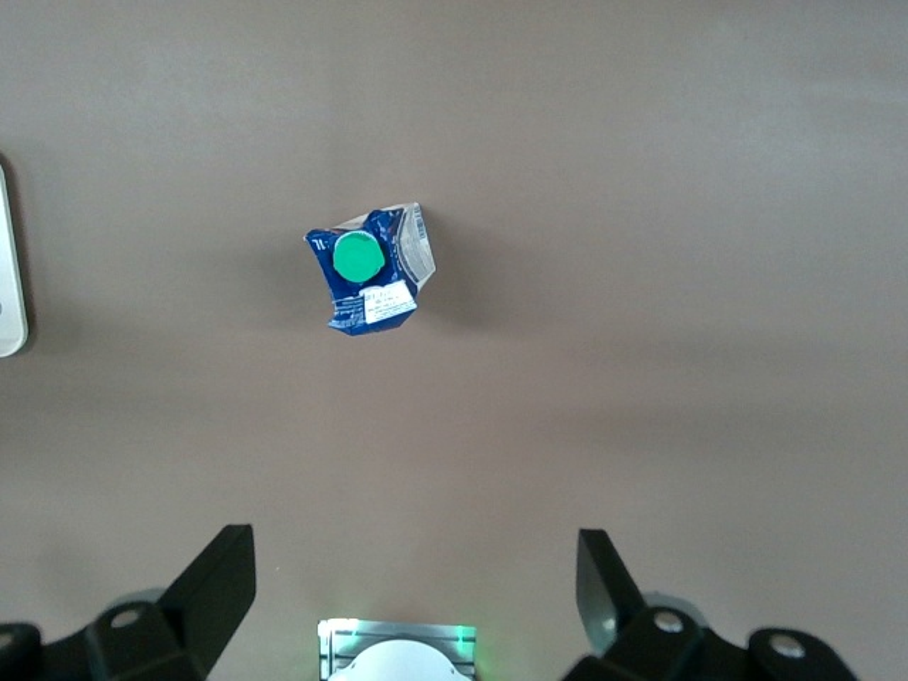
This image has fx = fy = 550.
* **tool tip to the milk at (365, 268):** 23.2 cm
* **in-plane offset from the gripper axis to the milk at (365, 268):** 4.8 cm to the left, 8.5 cm up
